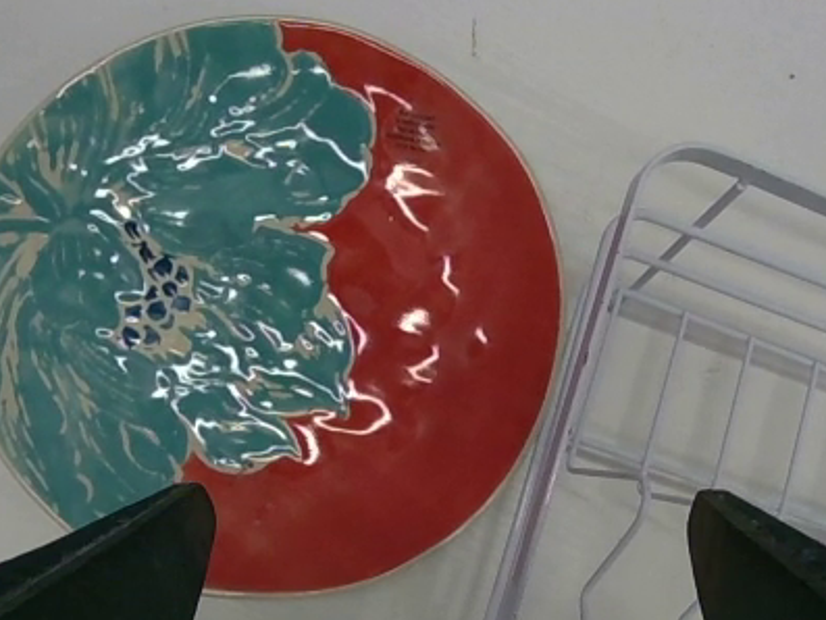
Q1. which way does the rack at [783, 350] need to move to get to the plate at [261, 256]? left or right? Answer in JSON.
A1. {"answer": "left"}

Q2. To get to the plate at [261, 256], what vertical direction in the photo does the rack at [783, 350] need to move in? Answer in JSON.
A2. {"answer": "up"}

